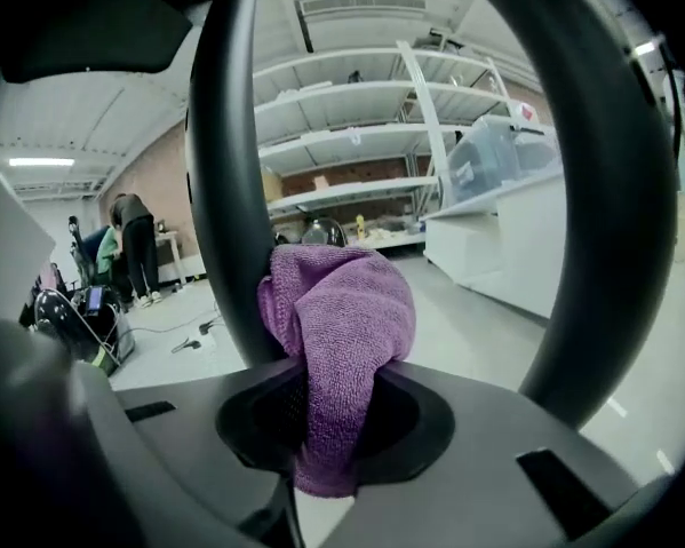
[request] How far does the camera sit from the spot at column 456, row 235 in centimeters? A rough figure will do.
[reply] 71 cm
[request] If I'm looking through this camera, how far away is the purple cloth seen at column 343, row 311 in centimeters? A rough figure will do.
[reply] 9 cm
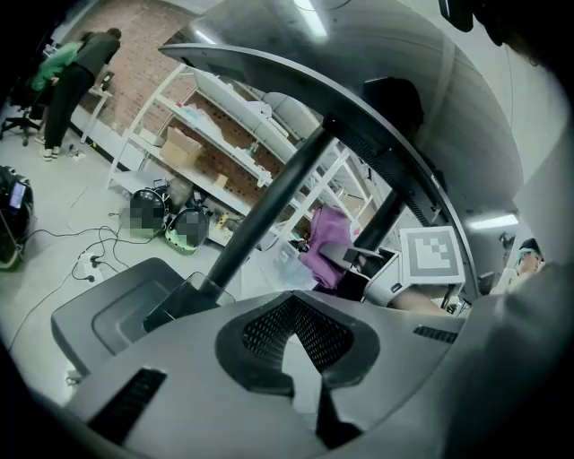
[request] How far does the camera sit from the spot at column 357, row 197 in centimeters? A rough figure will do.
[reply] 235 cm
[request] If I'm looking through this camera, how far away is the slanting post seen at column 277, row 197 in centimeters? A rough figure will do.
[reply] 23 cm
